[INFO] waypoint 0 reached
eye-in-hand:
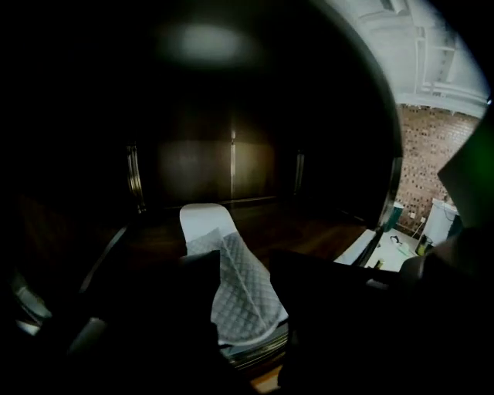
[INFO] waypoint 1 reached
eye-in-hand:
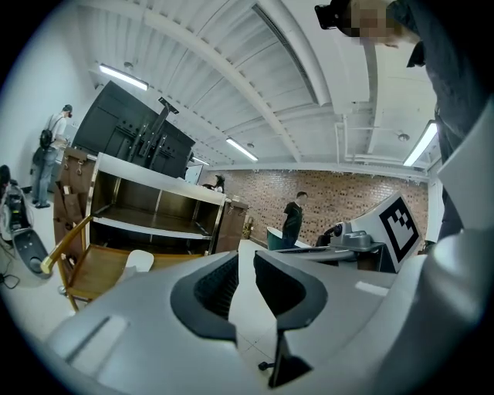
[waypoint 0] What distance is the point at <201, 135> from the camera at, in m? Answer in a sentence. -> The point at <201, 135> appears at a camera distance of 0.338 m.
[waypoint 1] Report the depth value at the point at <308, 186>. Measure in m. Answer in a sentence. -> The estimated depth of the point at <308, 186> from the camera is 2.884 m.
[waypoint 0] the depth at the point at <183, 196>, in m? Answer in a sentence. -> The z-distance from the camera to the point at <183, 196> is 0.374 m.
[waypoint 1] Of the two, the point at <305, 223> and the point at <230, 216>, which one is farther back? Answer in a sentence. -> Of the two, the point at <305, 223> and the point at <230, 216>, the farther is the point at <305, 223>.
